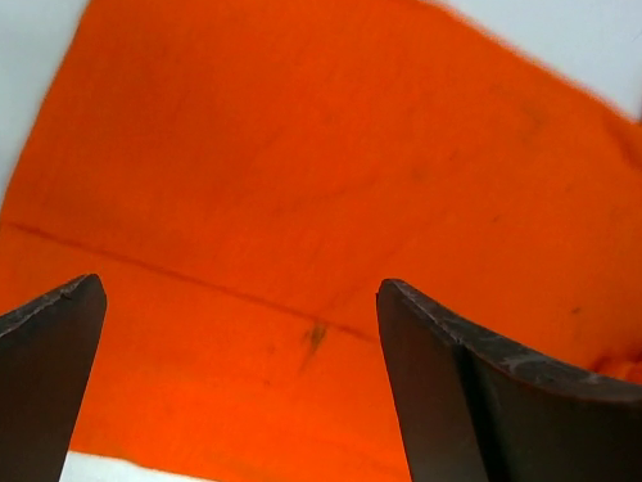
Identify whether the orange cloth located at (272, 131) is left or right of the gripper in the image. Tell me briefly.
Should be right.

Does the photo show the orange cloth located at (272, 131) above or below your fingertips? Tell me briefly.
The orange cloth located at (272, 131) appears above the fingertips in the photo.

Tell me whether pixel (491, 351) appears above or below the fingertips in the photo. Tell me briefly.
Pixel (491, 351) appears below the fingertips in the photo.

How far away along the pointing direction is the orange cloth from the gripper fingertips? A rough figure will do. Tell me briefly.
That'd be 15 cm.

